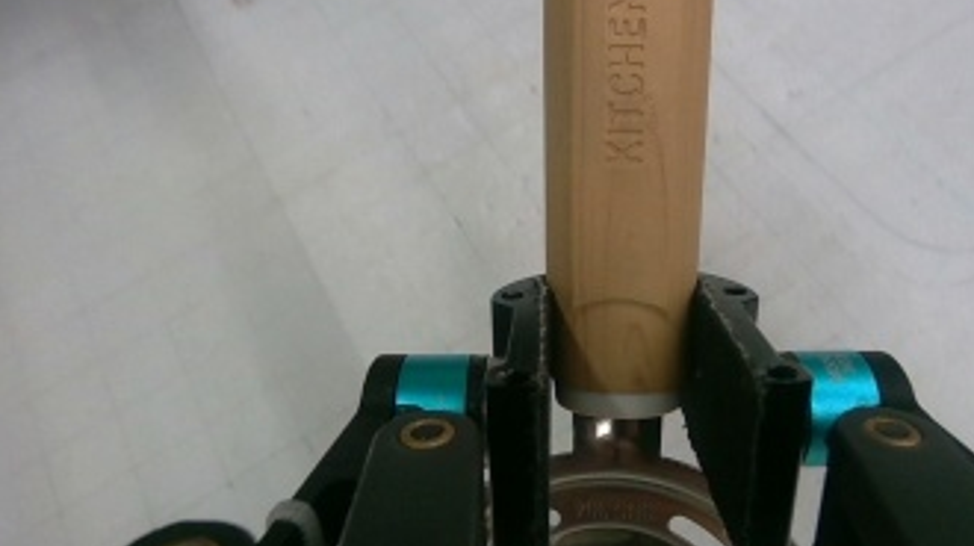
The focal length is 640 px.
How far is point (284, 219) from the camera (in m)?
0.212
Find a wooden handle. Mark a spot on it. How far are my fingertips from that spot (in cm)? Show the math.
Where the fingertips would meet: pixel (602, 343), depth ≈ 11.2 cm
Wooden handle: pixel (627, 1), depth ≈ 8.9 cm
Ahead = object depth − fingertip depth = 8.9 − 11.2 = -2.3 cm
Right of the fingertips ≈ 0.2 cm
Down from the fingertips ≈ -4.9 cm
Straight-line distance = √(ahead² + right² + down²) = √((-2.3)² + 0.2² + (-4.9)²) = 5.4 cm
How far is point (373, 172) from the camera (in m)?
0.216
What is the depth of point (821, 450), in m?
0.076
